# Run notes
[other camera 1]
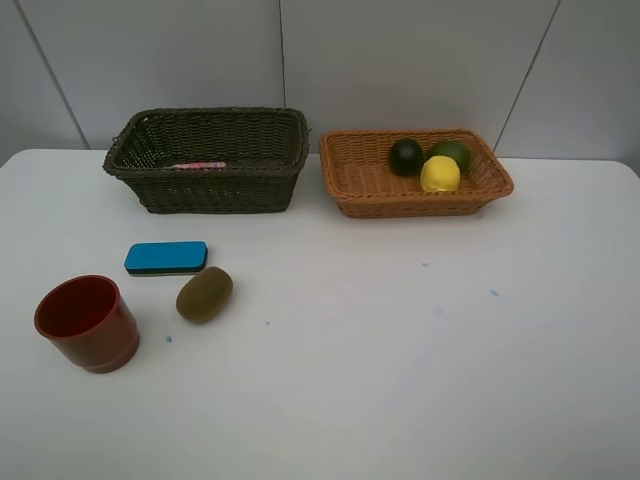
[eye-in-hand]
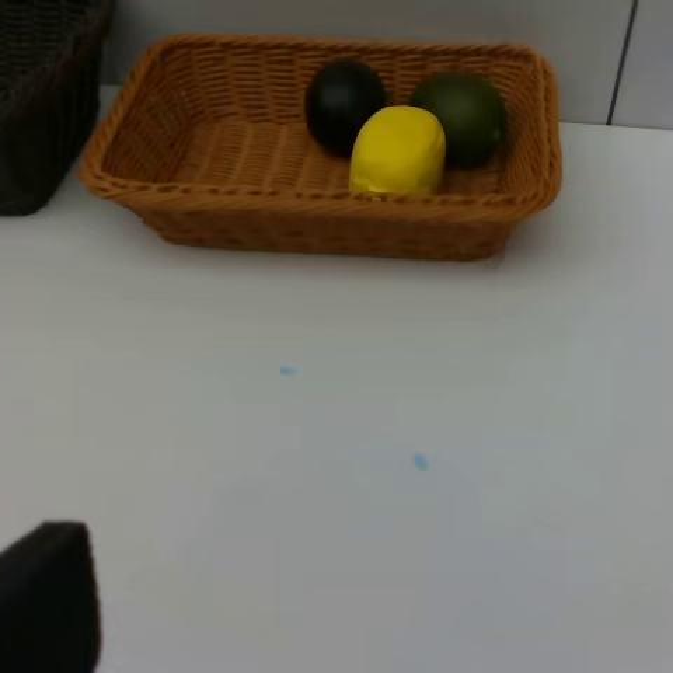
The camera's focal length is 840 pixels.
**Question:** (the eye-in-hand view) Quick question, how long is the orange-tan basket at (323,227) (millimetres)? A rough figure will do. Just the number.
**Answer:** 293

